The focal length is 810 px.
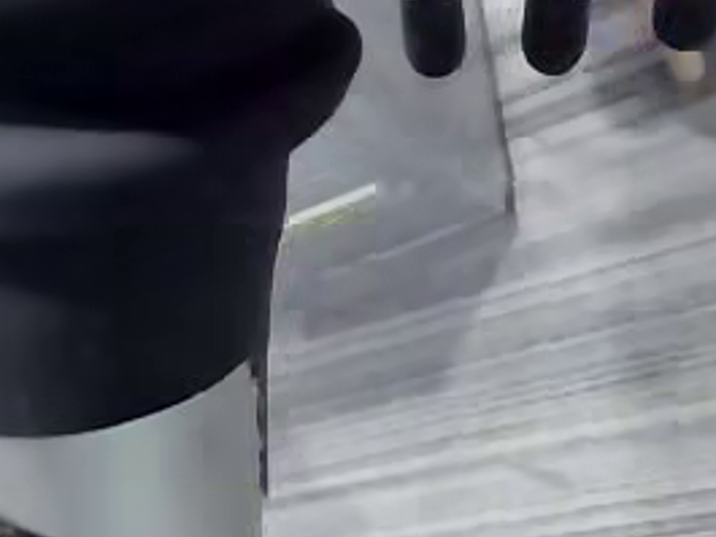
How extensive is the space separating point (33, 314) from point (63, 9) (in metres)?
0.021

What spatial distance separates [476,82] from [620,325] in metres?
0.247

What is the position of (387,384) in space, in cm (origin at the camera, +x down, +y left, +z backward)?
(10.4, -2.9, -74.9)

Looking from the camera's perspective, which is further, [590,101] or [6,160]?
[590,101]

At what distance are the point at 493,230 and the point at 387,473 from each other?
0.766ft

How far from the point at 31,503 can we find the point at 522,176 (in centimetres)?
68.2

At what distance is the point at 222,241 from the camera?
5.7 centimetres

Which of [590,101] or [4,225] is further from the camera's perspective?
[590,101]

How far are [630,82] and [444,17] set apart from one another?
0.551m

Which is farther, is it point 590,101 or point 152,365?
point 590,101

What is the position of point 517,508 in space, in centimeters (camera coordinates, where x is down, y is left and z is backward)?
(19.1, -12.9, -65.7)

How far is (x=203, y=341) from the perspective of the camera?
6.3 cm

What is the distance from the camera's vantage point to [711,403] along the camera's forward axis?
58.9 cm

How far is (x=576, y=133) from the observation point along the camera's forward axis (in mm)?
699

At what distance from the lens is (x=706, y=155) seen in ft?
2.064

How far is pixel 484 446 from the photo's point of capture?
0.683m

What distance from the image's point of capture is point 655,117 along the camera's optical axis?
0.660 m

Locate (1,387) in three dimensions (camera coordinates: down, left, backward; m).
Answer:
(0.008, 0.024, -0.060)

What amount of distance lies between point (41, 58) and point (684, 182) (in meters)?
0.656

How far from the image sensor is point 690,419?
595 millimetres

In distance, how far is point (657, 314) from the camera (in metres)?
0.626
